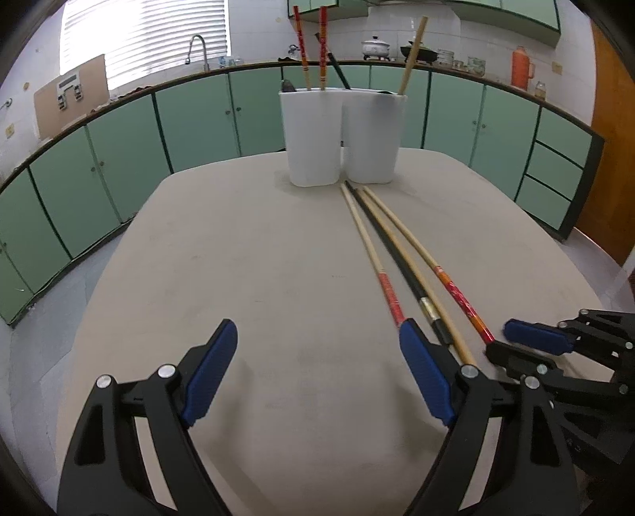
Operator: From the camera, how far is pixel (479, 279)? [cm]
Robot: 18.1
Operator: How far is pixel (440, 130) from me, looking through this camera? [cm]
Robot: 130.6
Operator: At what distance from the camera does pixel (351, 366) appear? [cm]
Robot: 13.6
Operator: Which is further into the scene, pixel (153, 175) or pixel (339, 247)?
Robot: pixel (153, 175)
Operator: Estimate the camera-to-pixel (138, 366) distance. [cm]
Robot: 12.9
